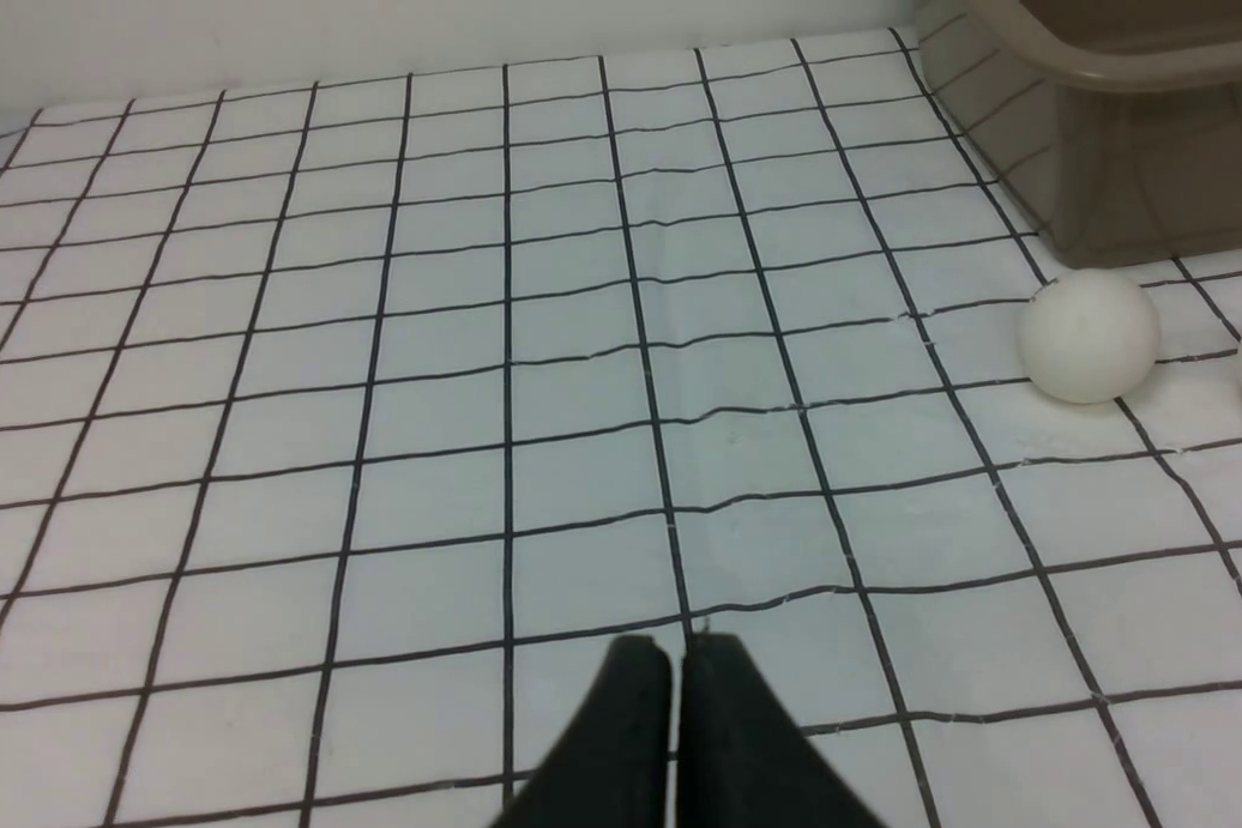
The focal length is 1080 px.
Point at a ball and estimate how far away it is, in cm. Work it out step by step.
Pixel: (1091, 333)
Opposite edges: (1089, 270), (1089, 403)
Apparent size = 403 − 270 = 133 px
Actual size ≈ 3.9 cm
Depth = focal length × actual size ÷ apparent size = 1080 × 3.9 ÷ 133 = 31.7 cm
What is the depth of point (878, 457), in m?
0.322
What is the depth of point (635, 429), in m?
0.340
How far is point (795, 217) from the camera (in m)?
0.419
